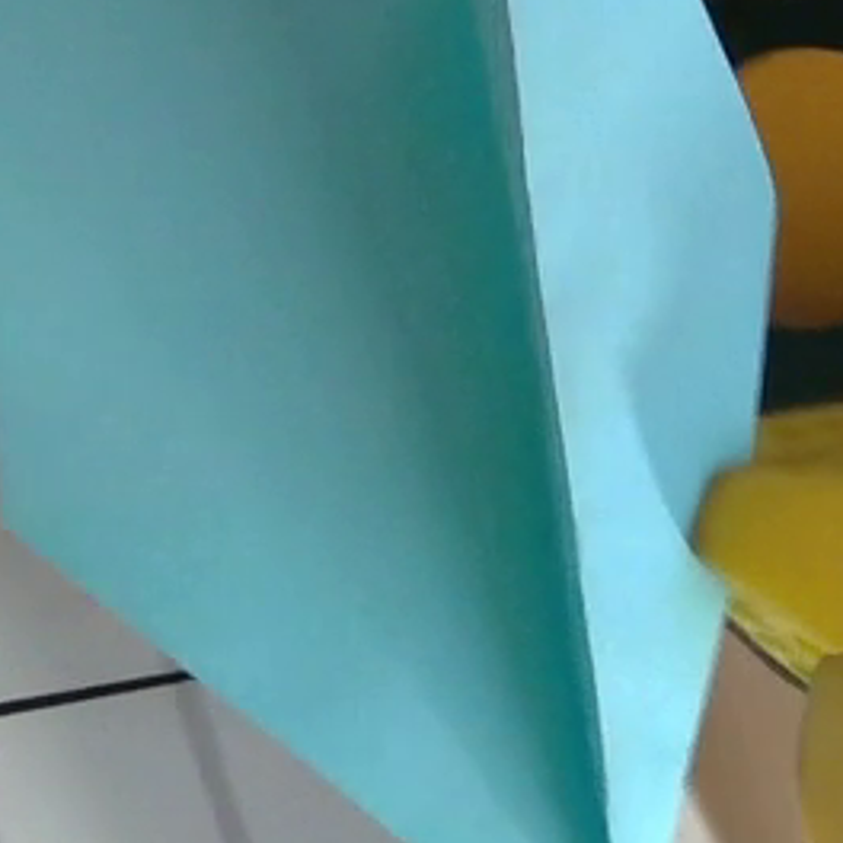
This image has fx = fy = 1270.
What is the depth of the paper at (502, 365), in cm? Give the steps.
Physical size: about 12.4 cm
Edge pixels: (46, 554), (767, 256)
Size in pixels = sqrt((767 - 46)^2 + (554 - 256)^2) = 780 px
Depth = focal length * physical size / size in pixels = 1270 * 12.4 / 780 = 20.2 cm
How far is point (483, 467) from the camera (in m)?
0.205
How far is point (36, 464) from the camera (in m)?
0.203
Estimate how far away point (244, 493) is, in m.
0.205
